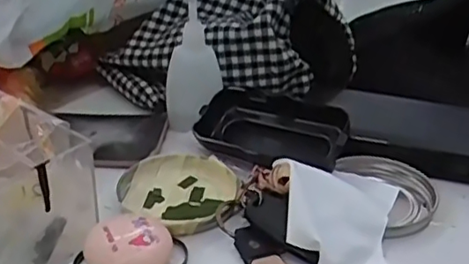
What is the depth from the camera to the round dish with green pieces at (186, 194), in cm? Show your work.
Edges: (116, 192), (240, 192)
Actual size parallel to the image plane ≈ 8.3 cm
Size in the image = 240 - 116 = 124 px
Focal length ≈ 590 px
Distance from the camera = focal length · actual size / size in the image = 590 · 8.3 / 124 = 39.5 cm
